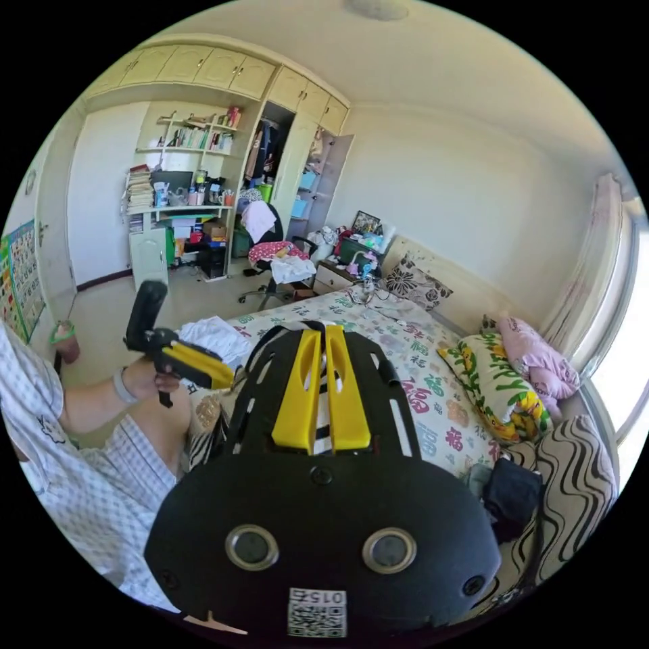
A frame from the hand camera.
the spot at pixel x=345, y=307 camera depth: 1.48 m.
the spot at pixel x=345, y=201 distance from viewpoint: 2.49 m.
Distance (the spot at pixel x=242, y=278, the spot at pixel x=387, y=262): 1.95 m.
depth of the spot at pixel x=351, y=271: 2.17 m.
camera range to the spot at pixel x=242, y=278: 2.44 m.
